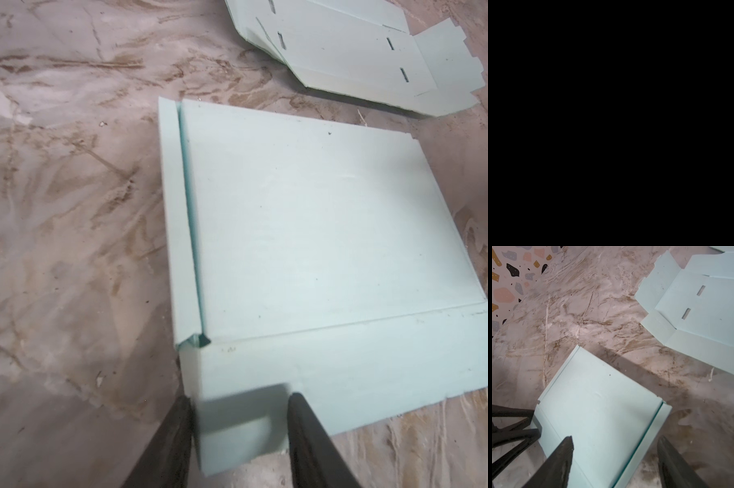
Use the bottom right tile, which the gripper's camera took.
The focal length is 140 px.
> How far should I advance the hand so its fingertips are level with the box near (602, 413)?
approximately 2.0 inches
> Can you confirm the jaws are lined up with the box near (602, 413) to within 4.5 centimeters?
yes
